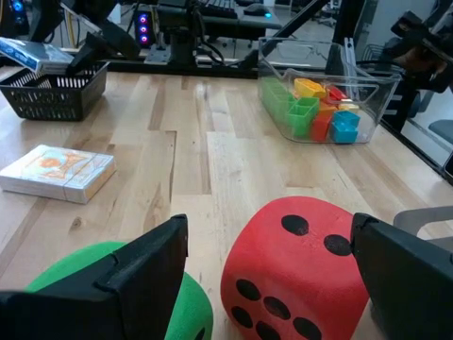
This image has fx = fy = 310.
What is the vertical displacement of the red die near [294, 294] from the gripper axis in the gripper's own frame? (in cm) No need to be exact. 6 down
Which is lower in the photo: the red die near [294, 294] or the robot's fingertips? the red die near [294, 294]
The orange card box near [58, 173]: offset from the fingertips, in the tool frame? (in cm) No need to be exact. 20 left / 5 down / 19 forward
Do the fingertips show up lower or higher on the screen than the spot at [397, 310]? higher
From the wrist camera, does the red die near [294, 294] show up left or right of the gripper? right
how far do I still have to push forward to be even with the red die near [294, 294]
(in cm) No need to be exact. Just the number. 3
